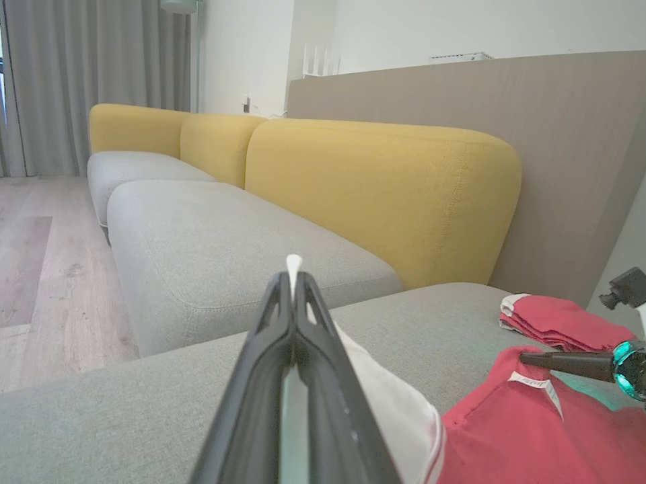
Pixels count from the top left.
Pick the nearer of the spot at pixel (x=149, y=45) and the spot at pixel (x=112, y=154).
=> the spot at pixel (x=112, y=154)
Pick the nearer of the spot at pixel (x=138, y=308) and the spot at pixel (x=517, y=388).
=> the spot at pixel (x=517, y=388)
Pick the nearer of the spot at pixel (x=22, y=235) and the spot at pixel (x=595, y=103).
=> the spot at pixel (x=595, y=103)
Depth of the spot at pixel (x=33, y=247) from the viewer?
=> approximately 1.34 m
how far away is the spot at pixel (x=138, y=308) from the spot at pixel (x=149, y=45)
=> approximately 3.17 m
